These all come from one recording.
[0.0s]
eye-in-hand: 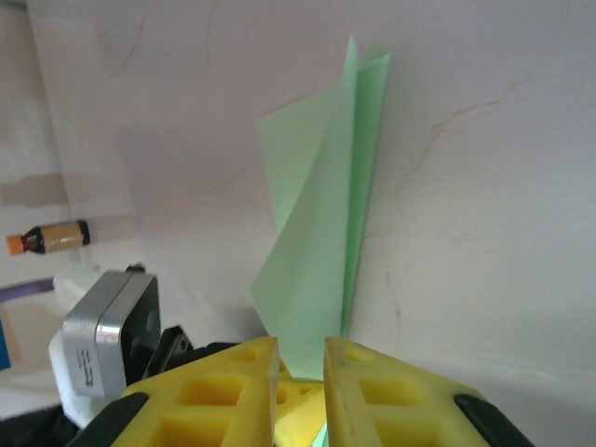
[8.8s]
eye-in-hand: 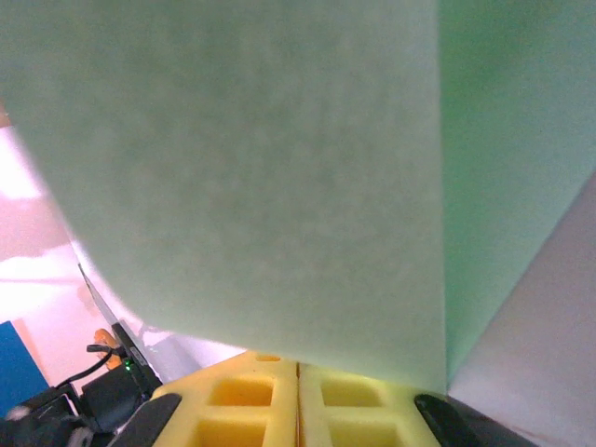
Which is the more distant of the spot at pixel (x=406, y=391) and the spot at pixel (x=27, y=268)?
The spot at pixel (x=27, y=268).
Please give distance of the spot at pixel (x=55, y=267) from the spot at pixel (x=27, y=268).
4.0 centimetres.
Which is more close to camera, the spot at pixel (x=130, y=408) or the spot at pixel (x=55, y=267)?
The spot at pixel (x=130, y=408).
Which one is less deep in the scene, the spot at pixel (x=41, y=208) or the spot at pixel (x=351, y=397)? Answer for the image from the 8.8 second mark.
The spot at pixel (x=351, y=397).
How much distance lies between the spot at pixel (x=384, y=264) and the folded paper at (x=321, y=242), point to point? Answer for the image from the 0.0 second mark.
3.3 centimetres.
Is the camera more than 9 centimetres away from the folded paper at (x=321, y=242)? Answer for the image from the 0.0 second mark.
Yep.
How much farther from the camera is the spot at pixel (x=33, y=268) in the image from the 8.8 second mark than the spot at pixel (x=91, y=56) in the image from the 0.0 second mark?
19.0 centimetres.
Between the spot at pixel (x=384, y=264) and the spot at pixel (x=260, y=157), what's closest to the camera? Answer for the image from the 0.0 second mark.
The spot at pixel (x=384, y=264).
